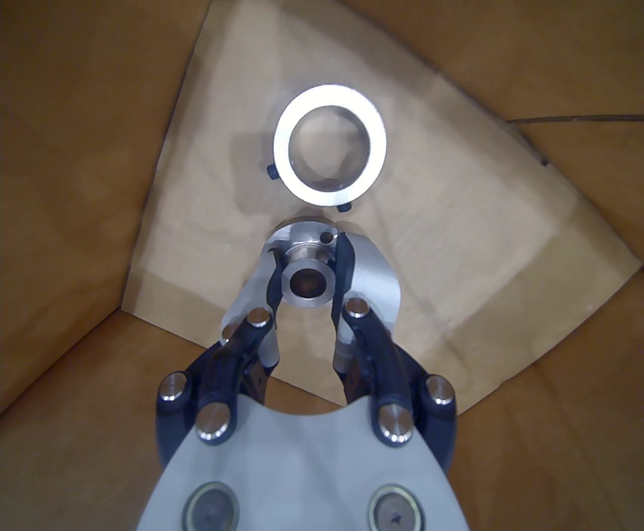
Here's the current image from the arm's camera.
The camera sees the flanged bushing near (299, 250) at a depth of 4.8 inches.
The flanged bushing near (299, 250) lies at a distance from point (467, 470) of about 8.8 inches.
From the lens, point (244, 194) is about 5.1 inches away.
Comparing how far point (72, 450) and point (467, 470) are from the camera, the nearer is point (72, 450).
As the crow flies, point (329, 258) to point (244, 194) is 2.2 inches.
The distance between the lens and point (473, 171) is 4.5 inches.
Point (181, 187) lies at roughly 5.1 inches from the camera.
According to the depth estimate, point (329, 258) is 4.7 inches from the camera.
